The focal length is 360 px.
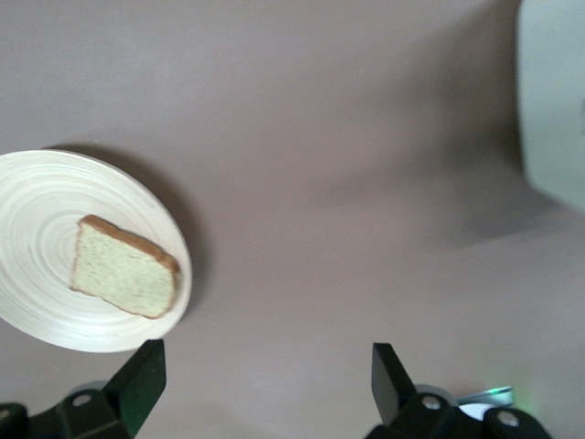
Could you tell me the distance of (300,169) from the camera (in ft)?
1.452

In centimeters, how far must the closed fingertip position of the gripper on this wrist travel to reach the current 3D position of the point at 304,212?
31.1

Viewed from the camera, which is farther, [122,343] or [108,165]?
[122,343]

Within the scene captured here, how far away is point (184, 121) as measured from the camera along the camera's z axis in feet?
1.376

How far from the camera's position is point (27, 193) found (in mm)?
437

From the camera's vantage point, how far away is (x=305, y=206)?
462mm

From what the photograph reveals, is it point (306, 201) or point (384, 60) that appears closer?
point (384, 60)

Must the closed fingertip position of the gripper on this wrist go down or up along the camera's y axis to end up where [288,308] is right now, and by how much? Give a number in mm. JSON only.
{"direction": "down", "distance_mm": 71}

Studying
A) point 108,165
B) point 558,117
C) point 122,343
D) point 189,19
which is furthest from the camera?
point 122,343

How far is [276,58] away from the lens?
0.391 m

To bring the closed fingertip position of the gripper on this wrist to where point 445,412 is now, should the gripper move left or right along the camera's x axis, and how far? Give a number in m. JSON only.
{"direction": "right", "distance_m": 0.053}

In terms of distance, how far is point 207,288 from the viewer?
51.5cm

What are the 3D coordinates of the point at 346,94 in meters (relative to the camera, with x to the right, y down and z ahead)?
(0.060, -0.146, 0.406)

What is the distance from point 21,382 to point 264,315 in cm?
44.4

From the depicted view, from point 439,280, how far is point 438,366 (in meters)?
0.169

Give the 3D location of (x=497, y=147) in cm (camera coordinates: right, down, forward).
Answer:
(24.8, -9.0, 43.0)

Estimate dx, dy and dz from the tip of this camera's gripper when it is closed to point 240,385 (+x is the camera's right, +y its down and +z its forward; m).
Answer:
(-0.080, 0.217, 0.429)

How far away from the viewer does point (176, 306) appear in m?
0.481

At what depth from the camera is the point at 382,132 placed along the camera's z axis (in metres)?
0.423

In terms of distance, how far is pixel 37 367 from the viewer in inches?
22.90

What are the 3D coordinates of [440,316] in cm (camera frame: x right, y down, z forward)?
(22.1, 14.5, 53.5)

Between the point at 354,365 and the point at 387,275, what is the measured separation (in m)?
0.175

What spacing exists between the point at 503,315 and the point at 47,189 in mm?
658

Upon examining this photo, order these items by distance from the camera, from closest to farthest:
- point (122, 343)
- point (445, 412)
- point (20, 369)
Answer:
point (445, 412), point (122, 343), point (20, 369)

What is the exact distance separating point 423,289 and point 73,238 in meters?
0.493

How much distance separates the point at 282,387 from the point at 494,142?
489 millimetres

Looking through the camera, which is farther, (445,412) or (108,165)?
(108,165)
